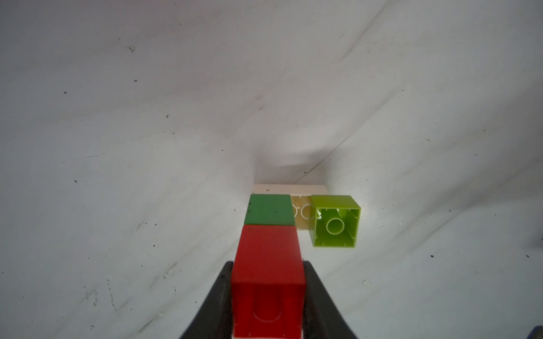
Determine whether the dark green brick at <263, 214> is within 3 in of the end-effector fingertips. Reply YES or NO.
YES.
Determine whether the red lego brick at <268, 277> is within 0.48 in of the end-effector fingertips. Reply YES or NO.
NO.
